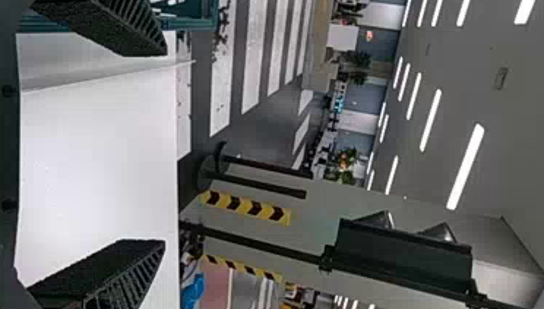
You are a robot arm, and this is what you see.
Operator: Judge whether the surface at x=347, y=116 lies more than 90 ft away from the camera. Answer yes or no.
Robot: No.
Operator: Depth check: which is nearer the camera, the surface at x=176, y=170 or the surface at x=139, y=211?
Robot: The surface at x=139, y=211.
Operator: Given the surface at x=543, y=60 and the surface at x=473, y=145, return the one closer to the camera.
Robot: The surface at x=543, y=60.
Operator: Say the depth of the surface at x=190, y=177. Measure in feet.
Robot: About 8.3 ft.
